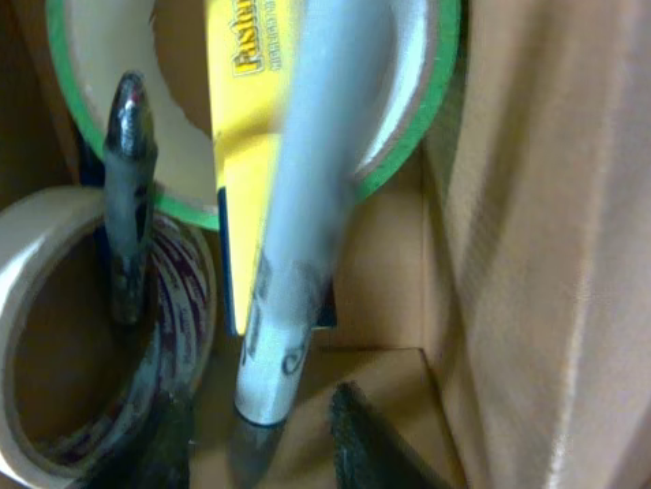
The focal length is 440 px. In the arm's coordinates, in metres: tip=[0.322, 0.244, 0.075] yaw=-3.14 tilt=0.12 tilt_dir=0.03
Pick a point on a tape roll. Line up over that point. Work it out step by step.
Tape roll: at (8, 261)
Going straight down, the gripper lands at: (265, 388)
Error right in the picture ~ -0.064 m
Error up in the picture ~ 0.023 m
Picture right, in the arm's axes = (cos(yaw), sin(yaw)) = (cos(-3.14), sin(-3.14)) = (-1.000, -0.002)
Picture up, in the arm's axes = (-sin(yaw), cos(yaw)) = (0.002, -1.000)
Move = error right * picture right + error up * picture up = -0.064 * (-1.000, -0.002) + 0.023 * (0.002, -1.000) = (0.064, -0.023) m
New position = tip + move = (0.322, 0.244) + (0.064, -0.023) = (0.386, 0.221) m
Length of the move = sqrt(0.064**2 + (-0.023)**2) = 0.068 m
Already lined up (within 0.02 m)? 0.068 >= 0.02, so no
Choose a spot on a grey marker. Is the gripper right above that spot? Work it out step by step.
Grey marker: at (128, 142)
Going straight down, the gripper lands at: (265, 388)
Error right in the picture ~ -0.034 m
Error up in the picture ~ 0.050 m
Picture right, in the arm's axes = (cos(yaw), sin(yaw)) = (cos(-3.14), sin(-3.14)) = (-1.000, -0.002)
Picture up, in the arm's axes = (-sin(yaw), cos(yaw)) = (0.002, -1.000)
Move = error right * picture right + error up * picture up = -0.034 * (-1.000, -0.002) + 0.050 * (0.002, -1.000) = (0.034, -0.050) m
New position = tip + move = (0.322, 0.244) + (0.034, -0.050) = (0.356, 0.194) m
Length of the move = sqrt(0.034**2 + (-0.050)**2) = 0.060 m
Lined up (within 0.02 m)? 0.060 >= 0.02, so no
